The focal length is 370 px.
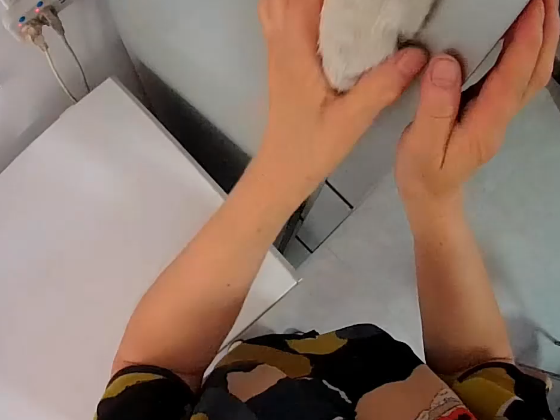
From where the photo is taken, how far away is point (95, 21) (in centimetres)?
57.0

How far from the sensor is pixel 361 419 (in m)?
0.219

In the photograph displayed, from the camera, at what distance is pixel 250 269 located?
0.273 meters

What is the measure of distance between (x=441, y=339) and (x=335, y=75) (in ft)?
0.821

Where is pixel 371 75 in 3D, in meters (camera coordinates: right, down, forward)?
(0.050, -0.073, 0.186)

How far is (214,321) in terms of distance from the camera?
28.4 cm

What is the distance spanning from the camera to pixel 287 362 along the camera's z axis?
1.227 feet

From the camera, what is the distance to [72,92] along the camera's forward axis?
2.106 ft

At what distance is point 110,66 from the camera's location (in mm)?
675

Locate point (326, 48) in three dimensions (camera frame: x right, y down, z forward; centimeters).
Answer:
(2.5, -8.4, 17.9)

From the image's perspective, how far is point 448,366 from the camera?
30.1 cm

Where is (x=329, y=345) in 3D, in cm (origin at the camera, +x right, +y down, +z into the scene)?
(6.0, 15.5, 40.8)

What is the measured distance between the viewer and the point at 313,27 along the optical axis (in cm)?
17.3
